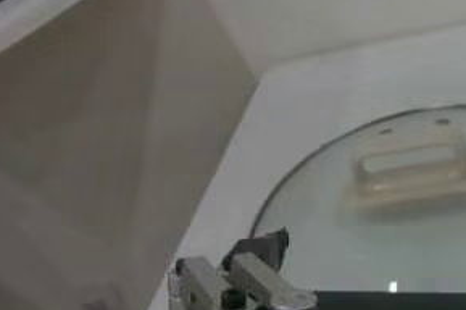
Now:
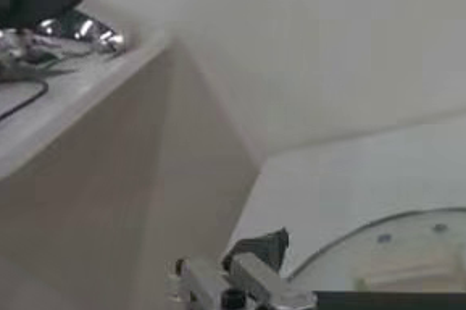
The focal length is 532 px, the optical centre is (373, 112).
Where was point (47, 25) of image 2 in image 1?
out of view
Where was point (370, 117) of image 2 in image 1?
[371, 25]
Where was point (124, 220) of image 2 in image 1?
[125, 136]
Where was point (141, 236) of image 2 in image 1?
[141, 152]
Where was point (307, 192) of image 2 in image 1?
[307, 98]
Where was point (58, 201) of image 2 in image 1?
[57, 116]
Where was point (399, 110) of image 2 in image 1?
[401, 18]
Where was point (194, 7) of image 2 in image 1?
out of view
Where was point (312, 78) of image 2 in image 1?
out of view
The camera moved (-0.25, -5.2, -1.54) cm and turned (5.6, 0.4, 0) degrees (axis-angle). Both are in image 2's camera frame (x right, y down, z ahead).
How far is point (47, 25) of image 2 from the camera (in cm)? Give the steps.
Same point in image 1: out of view, so can't triangulate
Estimated depth ≈ 61.7 cm
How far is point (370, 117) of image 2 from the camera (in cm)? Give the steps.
Same point in image 1: (371, 25)
Lens distortion: small
Corrected for the turn = (371, 25) rotated by (-5.6, -0.4, 0) degrees = (367, 78)
Parallax in y = 78 - 117 = -39 px
Pixels from centre = 78 - 112 = -34 px
Depth = (focal length · move down - pixels from centre · move ahead) / parallax = (532 · (-5.2) - (-34) · (-1.54)) / (-39) = (-2766.4 - 52.36) / (-39) = -2818.76 / (-39) = 72.3 cm
